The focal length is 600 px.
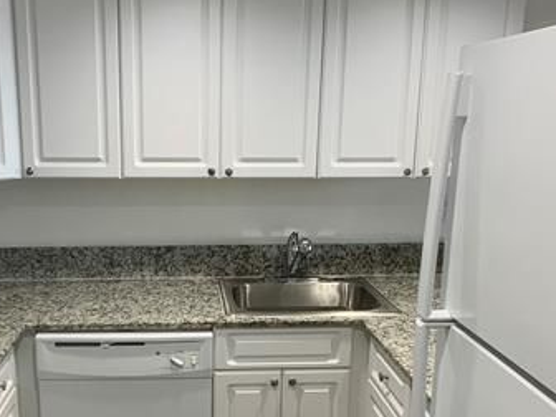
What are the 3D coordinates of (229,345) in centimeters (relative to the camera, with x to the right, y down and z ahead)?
(-19, 51, 216)

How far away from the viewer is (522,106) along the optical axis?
3.28 feet

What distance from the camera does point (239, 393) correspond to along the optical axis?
218cm

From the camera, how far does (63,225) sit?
2579 millimetres

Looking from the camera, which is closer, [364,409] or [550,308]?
[550,308]

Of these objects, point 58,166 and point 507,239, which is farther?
point 58,166

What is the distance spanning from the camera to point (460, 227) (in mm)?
1169

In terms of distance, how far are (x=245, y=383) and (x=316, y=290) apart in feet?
2.23

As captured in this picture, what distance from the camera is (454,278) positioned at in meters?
1.19

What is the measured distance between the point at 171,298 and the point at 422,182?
1264 mm

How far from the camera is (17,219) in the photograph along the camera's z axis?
8.31 ft

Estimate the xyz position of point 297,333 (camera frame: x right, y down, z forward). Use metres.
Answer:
(0.06, 0.47, 2.20)

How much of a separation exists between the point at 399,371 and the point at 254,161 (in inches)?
40.8

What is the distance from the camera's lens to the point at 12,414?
6.28 ft

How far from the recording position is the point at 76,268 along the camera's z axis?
257 cm

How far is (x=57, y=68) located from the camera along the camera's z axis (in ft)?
7.36

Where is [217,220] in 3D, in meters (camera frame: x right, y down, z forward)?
(-0.29, 0.07, 2.71)

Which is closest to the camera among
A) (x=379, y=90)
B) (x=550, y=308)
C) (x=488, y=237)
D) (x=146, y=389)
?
(x=550, y=308)

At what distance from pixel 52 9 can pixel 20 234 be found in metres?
0.96

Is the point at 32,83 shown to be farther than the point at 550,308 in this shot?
Yes

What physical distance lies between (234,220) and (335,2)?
97 cm

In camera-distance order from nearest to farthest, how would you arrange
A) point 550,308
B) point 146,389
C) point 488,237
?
point 550,308 < point 488,237 < point 146,389

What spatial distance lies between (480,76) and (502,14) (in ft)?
5.23
